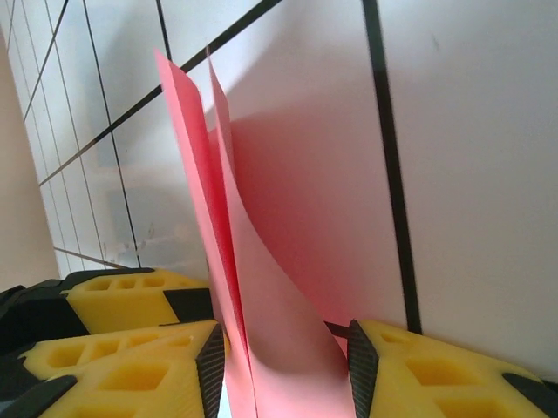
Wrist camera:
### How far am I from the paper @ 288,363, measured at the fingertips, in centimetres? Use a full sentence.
From the fingertips, the distance to the paper @ 288,363 comes to 1.0 centimetres.

